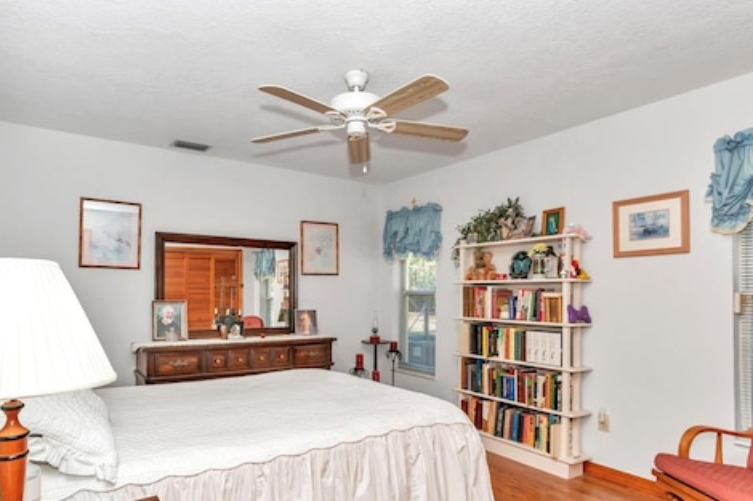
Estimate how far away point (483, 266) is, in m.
4.33
